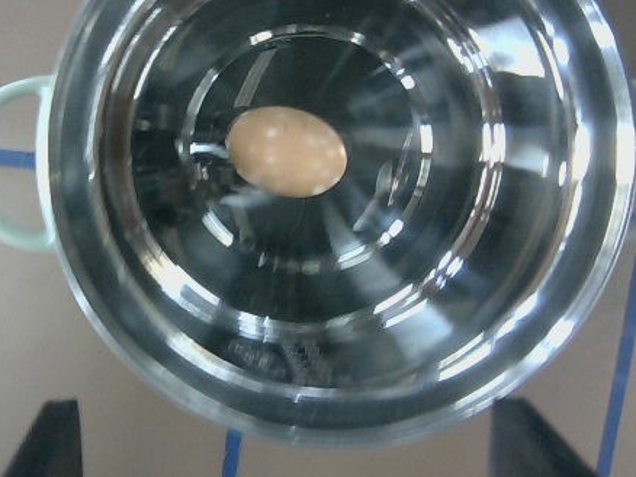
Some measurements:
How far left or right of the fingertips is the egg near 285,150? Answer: 14 mm to the right
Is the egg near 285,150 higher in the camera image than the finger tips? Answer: yes
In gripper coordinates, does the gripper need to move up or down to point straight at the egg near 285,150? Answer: up
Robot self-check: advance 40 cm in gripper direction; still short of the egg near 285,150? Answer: no
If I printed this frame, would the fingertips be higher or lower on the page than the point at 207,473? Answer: higher
